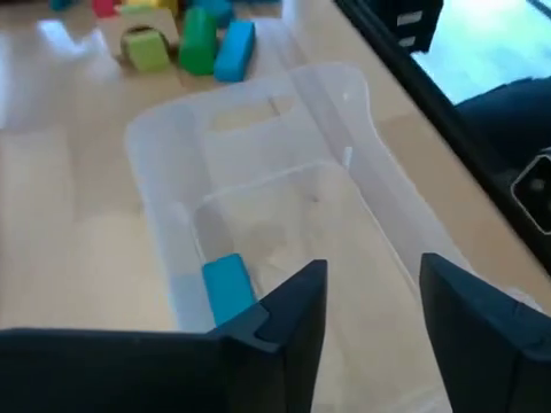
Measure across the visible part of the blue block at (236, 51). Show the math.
Real size: about 2.7 cm
Edges: (221, 46), (249, 55)
Size in the image = sqrt((249 - 221)^2 + (55 - 46)^2) = 29 px
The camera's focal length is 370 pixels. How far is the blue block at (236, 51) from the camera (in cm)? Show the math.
Depth = focal length * real size / size in the image = 370 * 2.7 / 29 = 34.4 cm
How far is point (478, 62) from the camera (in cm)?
155.3
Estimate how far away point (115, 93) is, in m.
0.324
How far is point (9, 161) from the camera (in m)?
0.279
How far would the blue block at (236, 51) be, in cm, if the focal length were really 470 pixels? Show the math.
Depth = focal length * real size / size in the image = 470 * 2.7 / 29 = 43.8 cm
